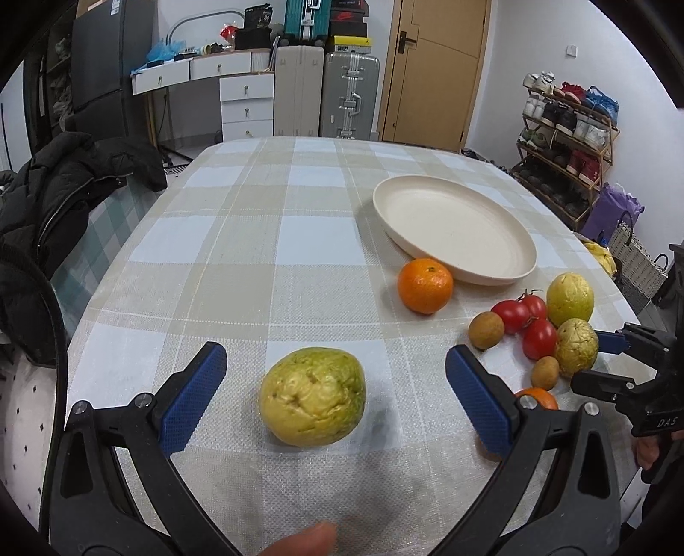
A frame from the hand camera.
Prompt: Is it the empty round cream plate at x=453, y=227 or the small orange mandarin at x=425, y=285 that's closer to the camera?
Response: small orange mandarin

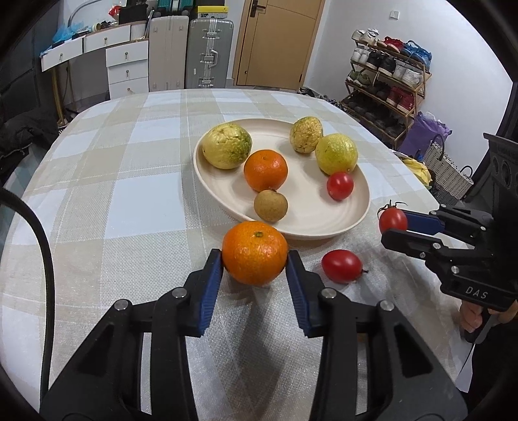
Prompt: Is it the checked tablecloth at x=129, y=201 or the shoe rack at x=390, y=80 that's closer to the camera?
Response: checked tablecloth

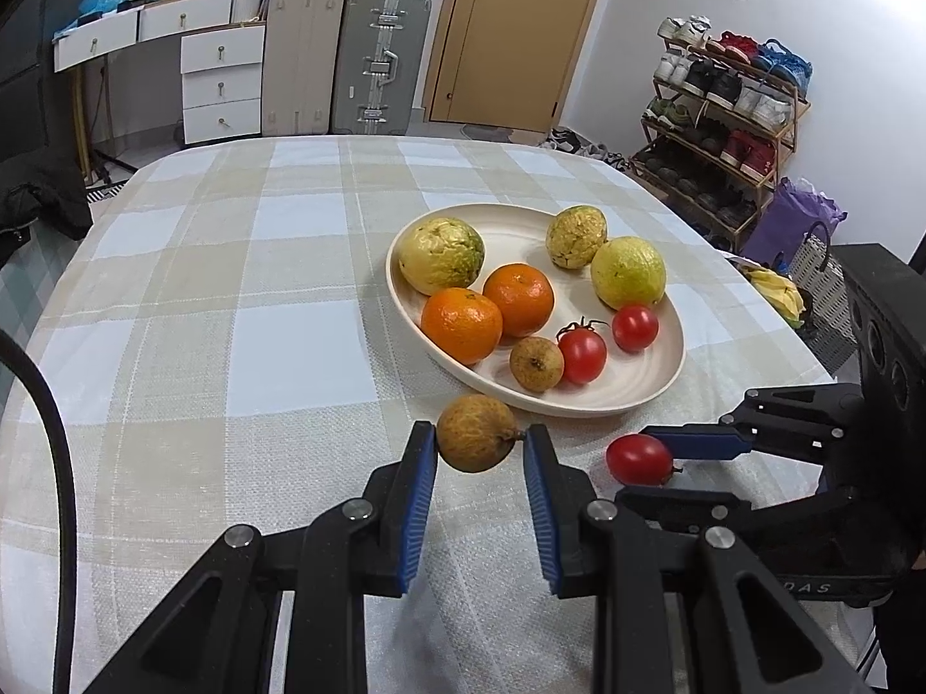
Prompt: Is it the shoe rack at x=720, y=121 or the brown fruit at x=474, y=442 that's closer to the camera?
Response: brown fruit

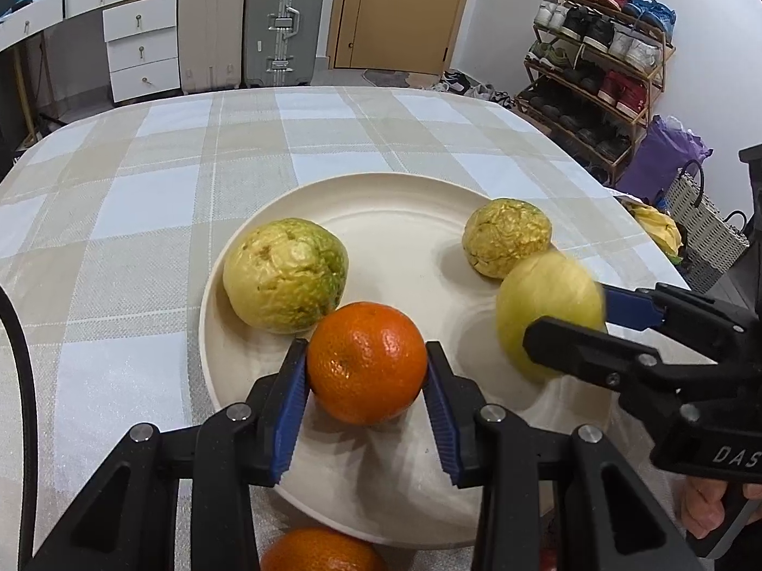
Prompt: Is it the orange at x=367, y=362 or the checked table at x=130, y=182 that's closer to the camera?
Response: orange

